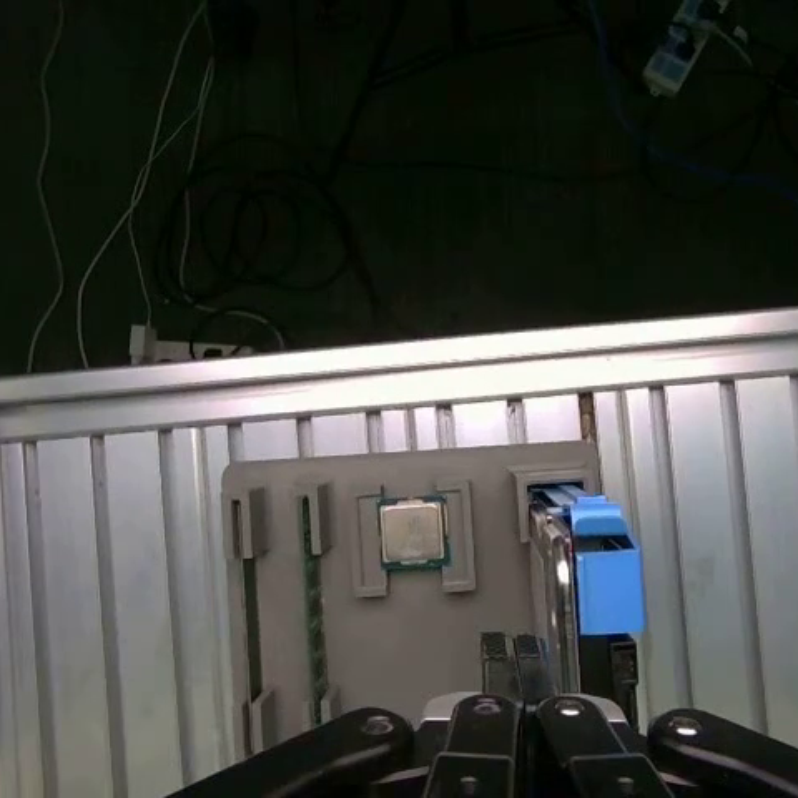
Question: Determine the physical width of the processor chip. Report lengths in centimeters. Just the number.
Answer: 3.4

Question: Looking at this photo, what's the depth of the processor chip? Report lengths in centimeters. Just the number.
Answer: 34.8

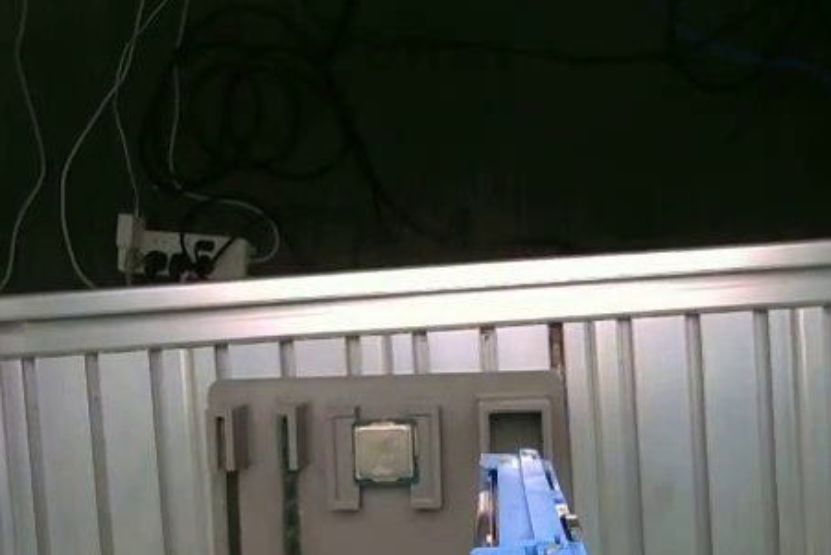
Question: Determine the physical width of the square silver processor chip. Report lengths in centimeters. Just the number.
Answer: 3.4

Question: Looking at this photo, what's the depth of the square silver processor chip? Report lengths in centimeters. Just the number.
Answer: 41.2

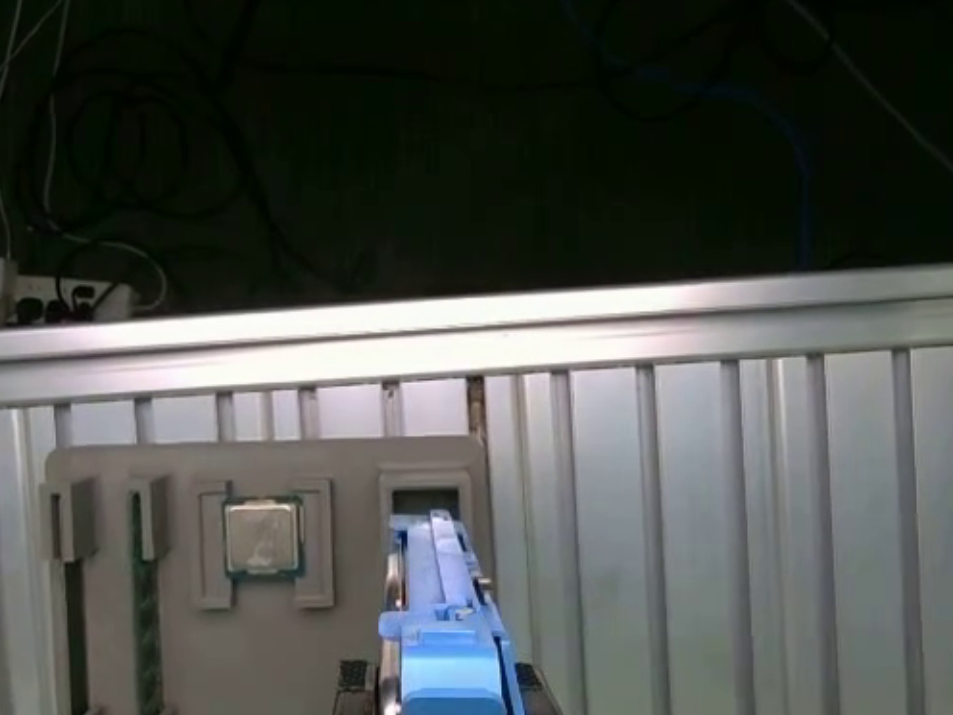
Question: Looking at this photo, what's the depth of the square silver processor chip? Report lengths in centimeters. Just the number.
Answer: 34.4

